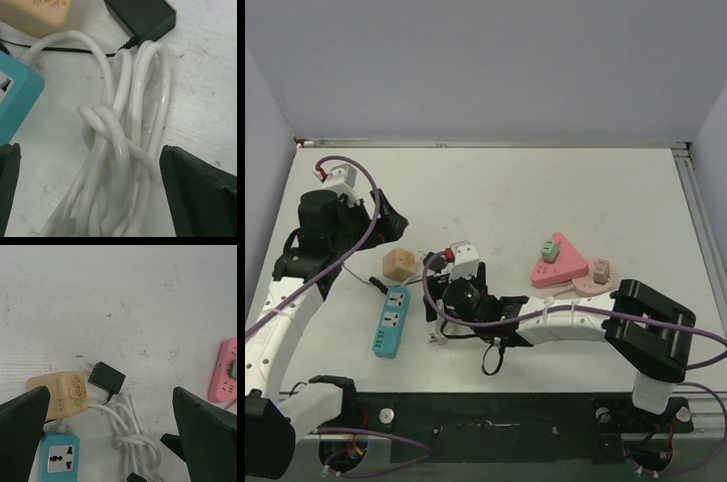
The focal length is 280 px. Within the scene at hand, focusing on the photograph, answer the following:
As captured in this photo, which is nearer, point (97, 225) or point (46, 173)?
point (97, 225)

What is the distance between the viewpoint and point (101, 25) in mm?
238

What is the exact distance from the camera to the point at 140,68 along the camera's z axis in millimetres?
183

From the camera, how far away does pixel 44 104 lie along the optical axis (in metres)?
0.23

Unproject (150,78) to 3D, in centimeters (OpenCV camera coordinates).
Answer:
(2.5, -3.2, 22.3)

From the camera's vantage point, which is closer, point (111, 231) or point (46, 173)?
point (111, 231)

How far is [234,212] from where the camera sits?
7.9 centimetres

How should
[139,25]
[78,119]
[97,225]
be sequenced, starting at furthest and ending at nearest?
[78,119]
[139,25]
[97,225]

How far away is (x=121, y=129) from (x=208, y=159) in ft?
0.27

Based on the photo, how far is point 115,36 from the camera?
0.23 meters

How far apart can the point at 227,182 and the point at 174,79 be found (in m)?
0.14

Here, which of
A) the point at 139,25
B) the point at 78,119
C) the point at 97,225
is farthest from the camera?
the point at 78,119

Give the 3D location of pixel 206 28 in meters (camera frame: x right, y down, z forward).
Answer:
(0.068, -0.071, 0.222)

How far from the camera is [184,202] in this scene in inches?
4.66

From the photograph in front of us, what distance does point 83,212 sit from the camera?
0.17 m

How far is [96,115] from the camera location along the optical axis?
0.16 metres

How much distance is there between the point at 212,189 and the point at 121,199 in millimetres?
84

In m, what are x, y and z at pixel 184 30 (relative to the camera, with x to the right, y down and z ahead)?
(0.052, -0.071, 0.225)

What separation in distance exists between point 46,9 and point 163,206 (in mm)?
166

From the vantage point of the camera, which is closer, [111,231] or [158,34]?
[111,231]

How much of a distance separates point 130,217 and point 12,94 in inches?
4.94

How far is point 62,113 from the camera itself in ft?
0.76

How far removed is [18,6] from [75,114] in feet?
0.30
